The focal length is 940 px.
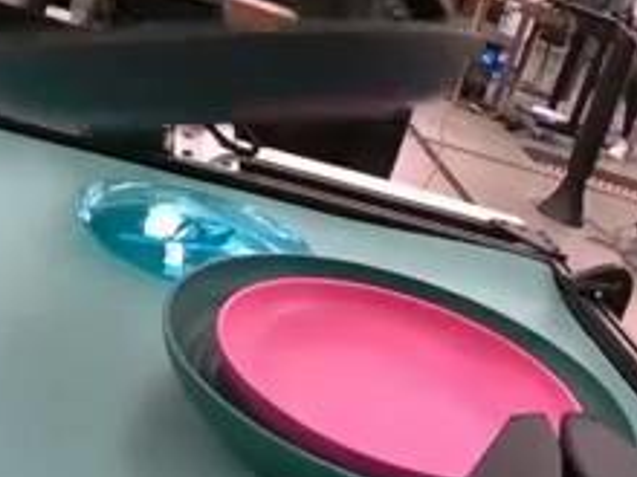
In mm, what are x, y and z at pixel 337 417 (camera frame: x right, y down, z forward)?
(10, 87, 453)

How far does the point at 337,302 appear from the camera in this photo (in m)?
0.55

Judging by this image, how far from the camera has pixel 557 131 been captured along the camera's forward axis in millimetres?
4952

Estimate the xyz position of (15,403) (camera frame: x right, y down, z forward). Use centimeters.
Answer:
(-12.9, 7.2, 42.3)

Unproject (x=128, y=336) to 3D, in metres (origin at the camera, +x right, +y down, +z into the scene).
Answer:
(-0.097, 0.053, 0.508)

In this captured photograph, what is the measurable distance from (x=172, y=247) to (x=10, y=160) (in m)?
0.17

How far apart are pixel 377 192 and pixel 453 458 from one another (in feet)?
1.47

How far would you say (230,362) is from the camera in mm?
429

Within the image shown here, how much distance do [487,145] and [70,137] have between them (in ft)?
14.13

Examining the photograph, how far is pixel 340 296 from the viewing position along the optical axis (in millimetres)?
550

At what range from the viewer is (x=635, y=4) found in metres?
4.97

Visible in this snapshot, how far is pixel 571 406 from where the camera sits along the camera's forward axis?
505mm

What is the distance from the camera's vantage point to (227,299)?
20.34 inches

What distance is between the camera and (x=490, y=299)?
0.72m

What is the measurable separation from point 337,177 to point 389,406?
414 millimetres

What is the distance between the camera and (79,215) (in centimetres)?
61.6
